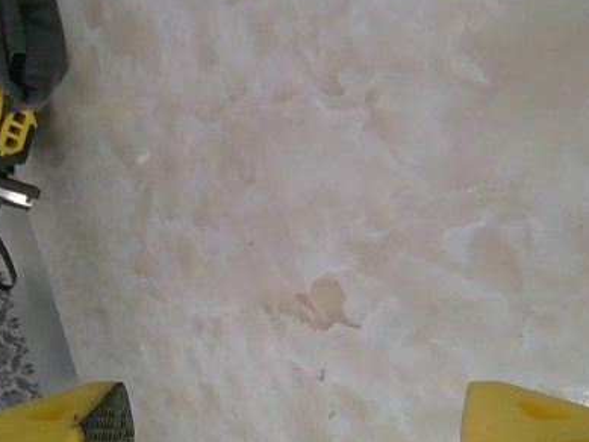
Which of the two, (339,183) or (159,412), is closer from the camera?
(339,183)

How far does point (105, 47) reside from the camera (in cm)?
41.9

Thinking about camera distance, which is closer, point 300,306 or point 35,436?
point 35,436

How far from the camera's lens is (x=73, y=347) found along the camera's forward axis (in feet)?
2.311

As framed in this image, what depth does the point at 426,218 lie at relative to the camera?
0.235 metres

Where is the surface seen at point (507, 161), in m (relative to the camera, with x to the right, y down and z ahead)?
(0.072, -0.020, 0.200)

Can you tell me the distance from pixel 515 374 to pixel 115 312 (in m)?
0.414

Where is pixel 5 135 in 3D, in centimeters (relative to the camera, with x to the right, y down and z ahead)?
(-24.1, -7.1, 48.9)

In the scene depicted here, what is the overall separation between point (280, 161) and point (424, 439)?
0.146 m

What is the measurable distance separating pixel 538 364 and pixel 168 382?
1.145 feet

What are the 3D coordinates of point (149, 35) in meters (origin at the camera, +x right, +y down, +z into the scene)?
(-0.091, -0.116, 0.366)

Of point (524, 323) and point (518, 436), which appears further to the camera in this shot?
point (524, 323)

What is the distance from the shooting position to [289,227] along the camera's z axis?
30.6 centimetres

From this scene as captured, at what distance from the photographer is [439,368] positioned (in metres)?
0.252

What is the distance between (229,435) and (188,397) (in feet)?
0.181

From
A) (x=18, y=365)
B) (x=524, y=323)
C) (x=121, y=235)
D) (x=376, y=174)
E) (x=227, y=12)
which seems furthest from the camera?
(x=18, y=365)

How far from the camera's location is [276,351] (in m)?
0.351

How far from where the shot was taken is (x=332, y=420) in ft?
1.068

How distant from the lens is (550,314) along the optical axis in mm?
204

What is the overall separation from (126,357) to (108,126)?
231mm

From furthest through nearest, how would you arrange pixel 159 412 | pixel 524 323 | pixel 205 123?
pixel 159 412 → pixel 205 123 → pixel 524 323

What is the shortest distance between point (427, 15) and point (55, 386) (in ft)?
2.288

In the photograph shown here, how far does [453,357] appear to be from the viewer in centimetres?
24.4
